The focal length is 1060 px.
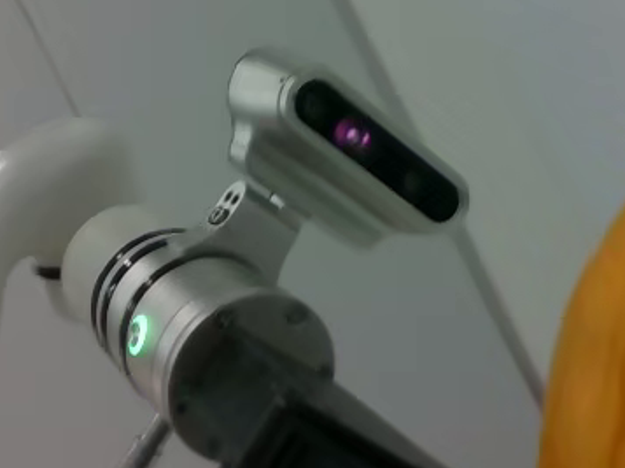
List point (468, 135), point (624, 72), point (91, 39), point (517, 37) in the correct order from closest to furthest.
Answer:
point (624, 72) < point (517, 37) < point (468, 135) < point (91, 39)

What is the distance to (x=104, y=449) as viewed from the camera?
140.9 cm

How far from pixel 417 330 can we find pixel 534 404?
0.607 feet

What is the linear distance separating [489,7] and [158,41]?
617 mm

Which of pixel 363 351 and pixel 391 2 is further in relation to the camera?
pixel 363 351

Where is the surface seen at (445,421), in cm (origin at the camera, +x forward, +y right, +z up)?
(142.1, 17.8, -25.0)

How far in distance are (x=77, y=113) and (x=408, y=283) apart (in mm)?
491

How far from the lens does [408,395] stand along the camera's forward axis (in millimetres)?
1421

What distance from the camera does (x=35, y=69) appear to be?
1408 millimetres

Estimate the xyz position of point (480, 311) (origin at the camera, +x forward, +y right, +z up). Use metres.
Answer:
(1.419, 0.226, -0.104)

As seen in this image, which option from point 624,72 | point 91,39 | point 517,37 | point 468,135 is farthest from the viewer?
point 91,39

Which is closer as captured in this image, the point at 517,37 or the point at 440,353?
the point at 517,37

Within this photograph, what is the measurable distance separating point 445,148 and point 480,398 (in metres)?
0.363

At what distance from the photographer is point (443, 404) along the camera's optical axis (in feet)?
4.663

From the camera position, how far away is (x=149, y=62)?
141.2 centimetres

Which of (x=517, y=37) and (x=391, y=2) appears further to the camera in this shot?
(x=391, y=2)

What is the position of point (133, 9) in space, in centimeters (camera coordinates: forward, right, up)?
(141.1, -23.6, 29.7)

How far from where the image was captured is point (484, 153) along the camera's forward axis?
44.67 inches

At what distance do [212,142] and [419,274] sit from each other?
32.7cm

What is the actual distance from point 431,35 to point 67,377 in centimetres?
66.2

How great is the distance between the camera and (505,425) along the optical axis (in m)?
1.422

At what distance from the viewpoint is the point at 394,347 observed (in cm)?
142.0

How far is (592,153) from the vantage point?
2.840 feet
